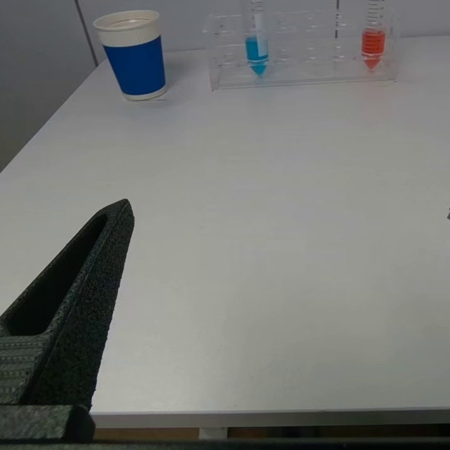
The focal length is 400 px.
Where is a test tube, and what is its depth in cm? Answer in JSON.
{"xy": [256, 42], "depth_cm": 51.5}
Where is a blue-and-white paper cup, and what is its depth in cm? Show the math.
Location: (129, 29)
Endpoints: (108, 58), (162, 52)
Span in pixels = √((162 − 108)² + (58 − 52)²) = 54 px
Physical span ≈ 6.6 cm
Distance from the camera = focal length × physical span / span in pixels = 400 × 6.6 / 54 = 48.9 cm
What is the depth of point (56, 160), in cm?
42.7
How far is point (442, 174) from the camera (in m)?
0.358
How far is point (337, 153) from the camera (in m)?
0.397
